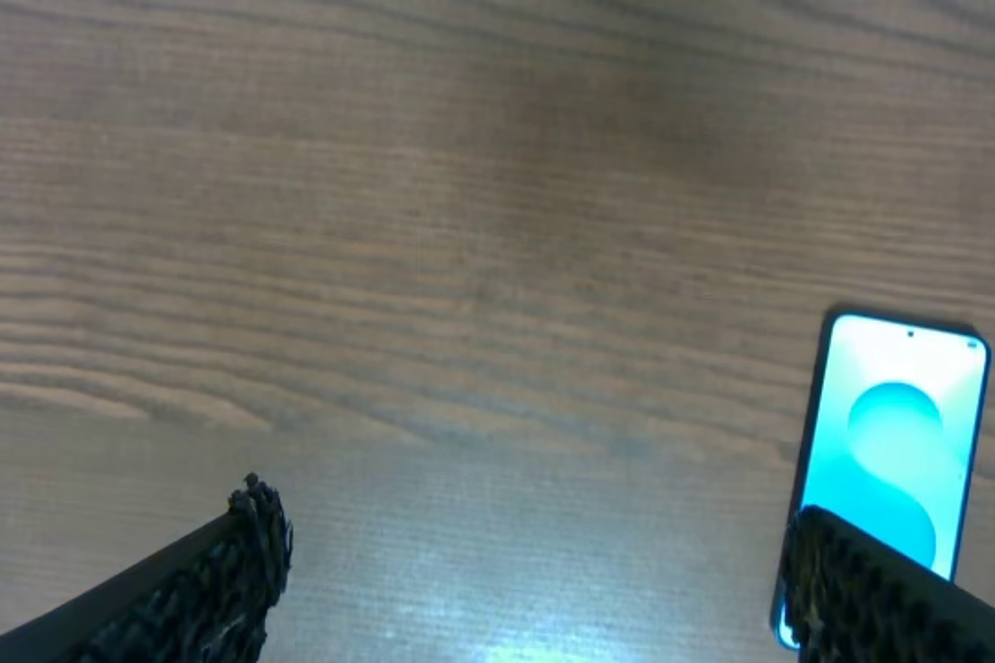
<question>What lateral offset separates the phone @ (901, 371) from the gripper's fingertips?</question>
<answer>Maybe 170 millimetres to the right.</answer>
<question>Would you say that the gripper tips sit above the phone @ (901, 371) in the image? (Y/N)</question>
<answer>N.</answer>
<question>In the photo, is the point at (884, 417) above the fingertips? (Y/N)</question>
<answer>Y.</answer>
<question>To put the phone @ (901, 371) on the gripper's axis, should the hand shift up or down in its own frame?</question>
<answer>Move down.</answer>
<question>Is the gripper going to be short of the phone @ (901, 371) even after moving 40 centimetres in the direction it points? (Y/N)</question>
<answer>N</answer>
